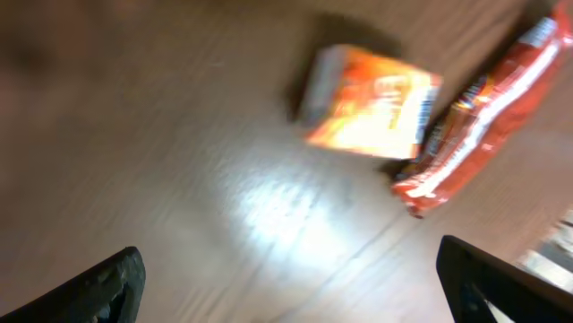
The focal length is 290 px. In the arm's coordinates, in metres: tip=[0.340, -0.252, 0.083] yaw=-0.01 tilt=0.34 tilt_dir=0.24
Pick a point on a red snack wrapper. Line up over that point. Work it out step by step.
Red snack wrapper: pixel (494, 107)
Where the gripper would land: (233, 166)
Gap right in the picture ≈ 0.200 m
Gap up in the picture ≈ 0.030 m
Picture right, in the arm's axes = (cos(yaw), sin(yaw)) = (cos(-0.01), sin(-0.01)) = (1.000, -0.010)
Picture up, in the arm's axes = (-sin(yaw), cos(yaw)) = (0.010, 1.000)
Move = gap right * picture right + gap up * picture up = 0.200 * (1.000, -0.010) + 0.030 * (0.010, 1.000) = (0.200, 0.028) m
New position = tip + move = (0.340, -0.252) + (0.200, 0.028) = (0.540, -0.224) m
Distance to move = sqrt(0.200^2 + 0.028^2) = 0.202 m
Already lined up (within 0.02 m)? 0.202 >= 0.02, so no
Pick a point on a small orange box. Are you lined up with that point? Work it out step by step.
Small orange box: pixel (371, 93)
Where the gripper would land: (233, 166)
Gap right in the picture ≈ 0.070 m
Gap up in the picture ≈ 0.046 m
Picture right, in the arm's axes = (cos(yaw), sin(yaw)) = (cos(-0.01), sin(-0.01)) = (1.000, -0.010)
Picture up, in the arm's axes = (-sin(yaw), cos(yaw)) = (0.010, 1.000)
Move = gap right * picture right + gap up * picture up = 0.070 * (1.000, -0.010) + 0.046 * (0.010, 1.000) = (0.070, 0.045) m
New position = tip + move = (0.340, -0.252) + (0.070, 0.045) = (0.410, -0.207) m
Distance to move = sqrt(0.070^2 + 0.045^2) = 0.083 m
Lined up (within 0.02 m)? 0.083 >= 0.02, so no
